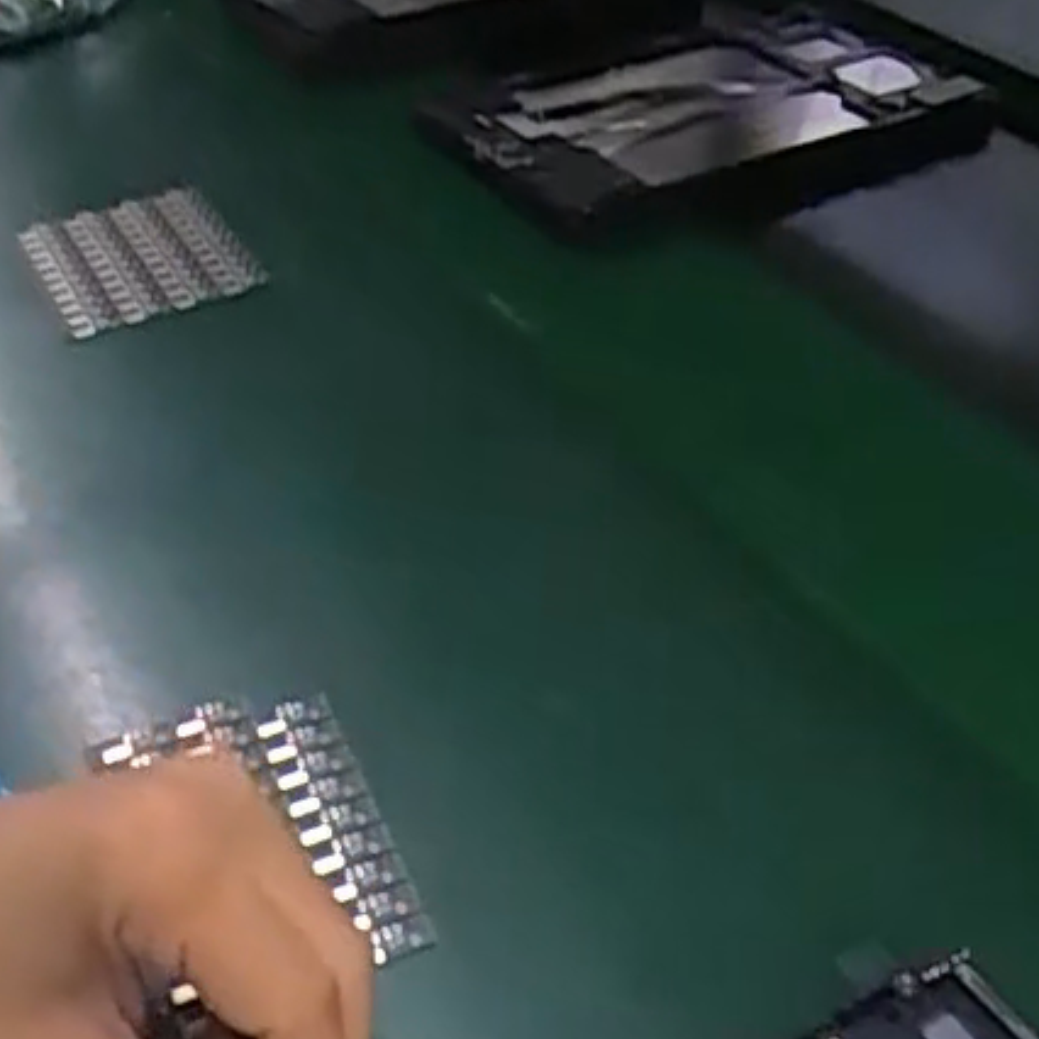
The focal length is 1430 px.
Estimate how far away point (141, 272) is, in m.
0.596
